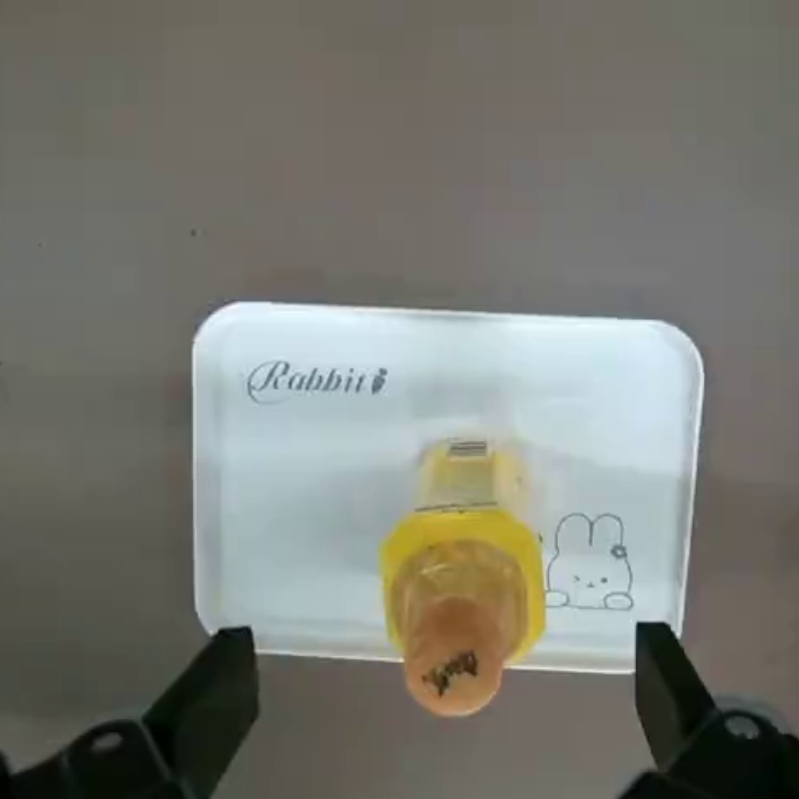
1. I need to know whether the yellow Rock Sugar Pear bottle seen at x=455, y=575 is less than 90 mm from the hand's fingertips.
yes
